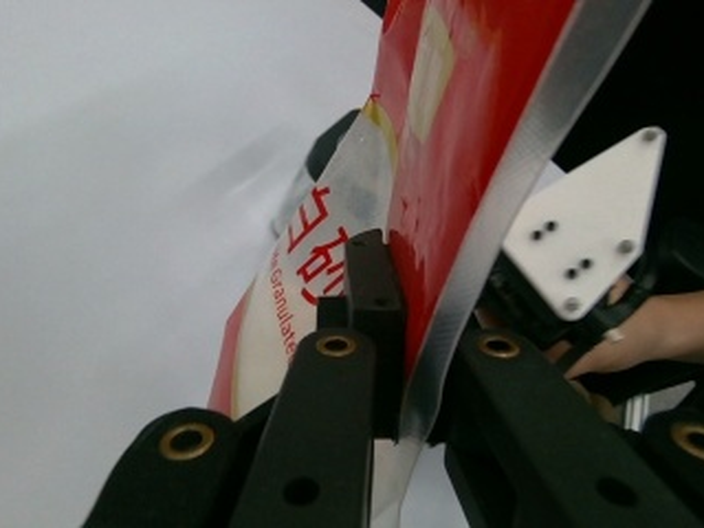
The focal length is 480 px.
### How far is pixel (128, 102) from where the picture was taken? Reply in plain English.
33.1 cm.

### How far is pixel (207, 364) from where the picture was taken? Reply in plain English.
26.8 cm.

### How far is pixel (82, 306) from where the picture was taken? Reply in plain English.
25.2 cm.

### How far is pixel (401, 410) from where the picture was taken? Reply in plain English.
8.4 cm.

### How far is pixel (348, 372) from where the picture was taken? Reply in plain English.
6.9 cm.

